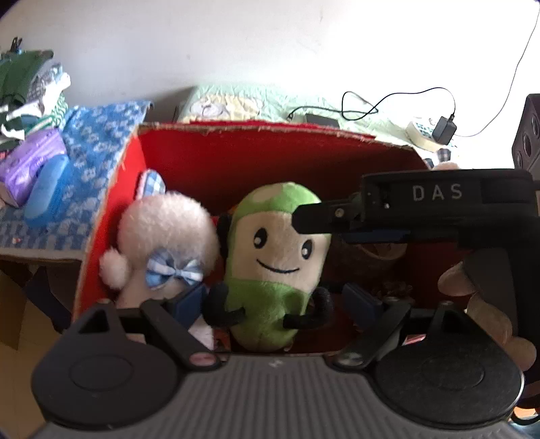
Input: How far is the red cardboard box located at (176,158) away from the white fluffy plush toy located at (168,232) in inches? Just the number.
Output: 4.1
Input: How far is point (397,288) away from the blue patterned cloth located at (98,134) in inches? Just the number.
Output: 21.8
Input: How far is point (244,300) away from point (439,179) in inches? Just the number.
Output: 5.2
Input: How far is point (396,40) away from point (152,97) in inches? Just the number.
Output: 25.6
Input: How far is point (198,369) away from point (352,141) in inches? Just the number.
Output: 9.2
